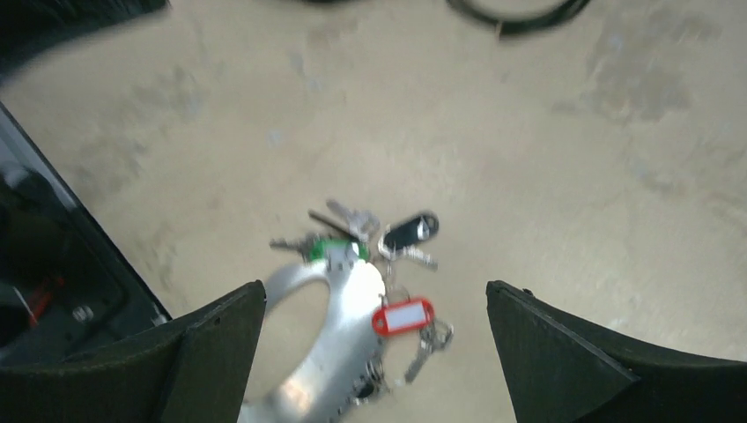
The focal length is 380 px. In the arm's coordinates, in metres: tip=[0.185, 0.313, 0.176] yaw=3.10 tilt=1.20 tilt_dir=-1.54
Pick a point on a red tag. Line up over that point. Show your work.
Red tag: at (403, 315)
Spot straight below the gripper: (412, 327)
Gap right in the image ≈ -0.006 m
Gap up in the image ≈ 0.008 m
Image right, in the arm's axes = (cos(yaw), sin(yaw)) = (cos(3.10), sin(3.10)) = (-0.999, 0.042)
Image up, in the arm's axes = (-sin(yaw), cos(yaw)) = (-0.042, -0.999)
Move = gap right × image right + gap up × image up = -0.006 × (-0.999, 0.042) + 0.008 × (-0.042, -0.999) = (0.006, -0.008) m
New position = tip + move = (0.185, 0.313) + (0.006, -0.008) = (0.191, 0.305) m
Distance to move = √(0.006² + (-0.008)²) = 0.010 m
Lined up before the move (within 0.02 m)? 0.010 < 0.02, so yes
